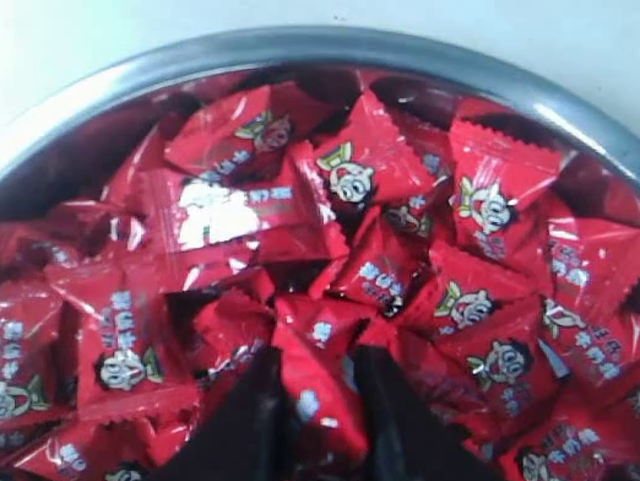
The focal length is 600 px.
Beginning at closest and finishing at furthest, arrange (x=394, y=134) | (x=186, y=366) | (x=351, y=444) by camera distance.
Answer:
(x=351, y=444)
(x=394, y=134)
(x=186, y=366)

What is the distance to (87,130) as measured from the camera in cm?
14.1

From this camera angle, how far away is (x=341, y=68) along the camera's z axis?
0.426ft

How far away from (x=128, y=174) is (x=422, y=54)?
0.08 metres

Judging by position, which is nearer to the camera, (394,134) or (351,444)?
(351,444)

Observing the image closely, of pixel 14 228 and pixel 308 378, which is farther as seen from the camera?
pixel 14 228

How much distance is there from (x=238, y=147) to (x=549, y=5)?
9.1 cm

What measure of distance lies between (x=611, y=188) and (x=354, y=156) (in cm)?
5.9

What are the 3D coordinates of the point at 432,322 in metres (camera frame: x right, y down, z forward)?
(0.030, 0.022, 0.161)

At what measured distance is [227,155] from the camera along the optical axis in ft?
0.46

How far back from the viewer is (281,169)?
0.481ft

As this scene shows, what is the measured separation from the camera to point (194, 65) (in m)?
0.13

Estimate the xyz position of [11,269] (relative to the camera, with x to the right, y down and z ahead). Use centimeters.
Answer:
(-7.7, 0.7, 15.3)

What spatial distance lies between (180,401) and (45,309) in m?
0.04

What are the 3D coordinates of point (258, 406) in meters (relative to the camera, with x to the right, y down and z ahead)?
(-0.009, 0.025, 0.091)

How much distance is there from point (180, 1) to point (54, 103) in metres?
0.05

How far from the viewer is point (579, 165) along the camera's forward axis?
0.14m

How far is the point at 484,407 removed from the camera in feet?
0.52

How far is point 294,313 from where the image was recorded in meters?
0.15

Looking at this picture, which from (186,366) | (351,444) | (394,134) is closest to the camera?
(351,444)

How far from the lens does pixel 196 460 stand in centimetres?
7.7

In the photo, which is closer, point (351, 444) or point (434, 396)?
point (351, 444)

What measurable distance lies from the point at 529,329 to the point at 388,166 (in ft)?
0.20
